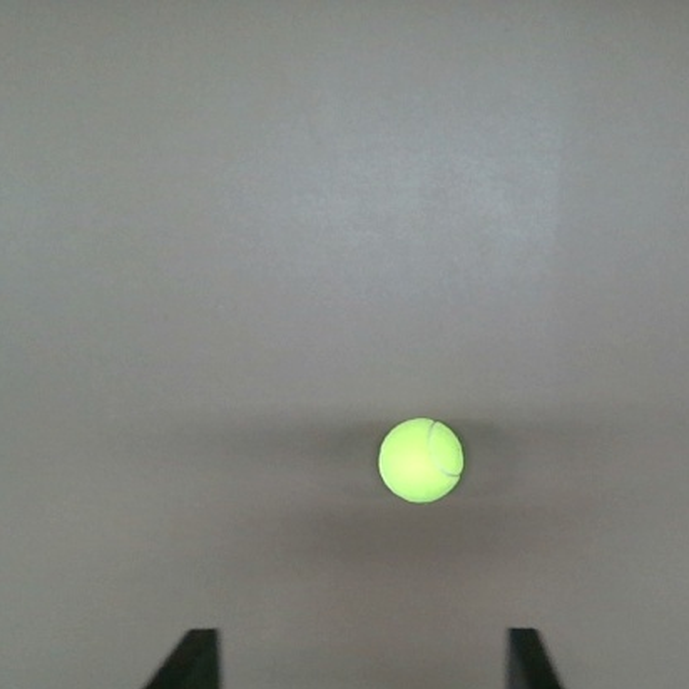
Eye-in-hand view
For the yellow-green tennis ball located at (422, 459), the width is 6.1cm.
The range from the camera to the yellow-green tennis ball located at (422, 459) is 47.5cm.
